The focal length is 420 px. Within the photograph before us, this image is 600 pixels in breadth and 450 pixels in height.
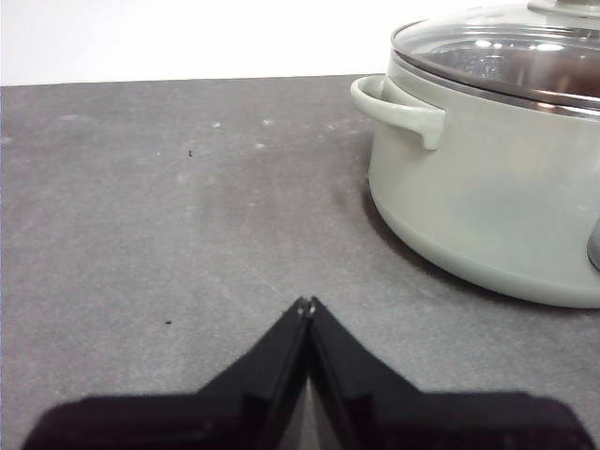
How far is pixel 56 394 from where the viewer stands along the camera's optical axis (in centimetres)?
22.4

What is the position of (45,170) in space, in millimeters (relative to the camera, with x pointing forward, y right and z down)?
(427, -261, -55)

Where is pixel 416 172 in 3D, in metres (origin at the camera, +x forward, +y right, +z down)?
(0.272, 0.070, -0.034)

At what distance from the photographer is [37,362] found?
240 millimetres

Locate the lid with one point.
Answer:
(506, 56)

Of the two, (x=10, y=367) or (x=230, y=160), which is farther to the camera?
(x=230, y=160)

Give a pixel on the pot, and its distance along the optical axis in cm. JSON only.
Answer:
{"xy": [487, 207], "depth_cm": 24.2}

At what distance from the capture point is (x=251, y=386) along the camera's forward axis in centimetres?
8.0

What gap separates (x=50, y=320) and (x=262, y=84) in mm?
513

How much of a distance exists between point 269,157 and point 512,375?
31.6 cm

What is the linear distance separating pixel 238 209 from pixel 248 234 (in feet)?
0.131

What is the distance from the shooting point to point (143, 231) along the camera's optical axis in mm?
345

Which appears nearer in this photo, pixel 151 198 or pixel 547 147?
pixel 547 147

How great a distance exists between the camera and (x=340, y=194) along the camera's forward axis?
400 millimetres

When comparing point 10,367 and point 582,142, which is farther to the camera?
point 10,367

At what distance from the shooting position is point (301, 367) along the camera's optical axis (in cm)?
11.2

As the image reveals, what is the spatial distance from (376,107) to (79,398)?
22.6 centimetres

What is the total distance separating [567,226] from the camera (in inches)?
8.96

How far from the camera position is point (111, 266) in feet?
1.011
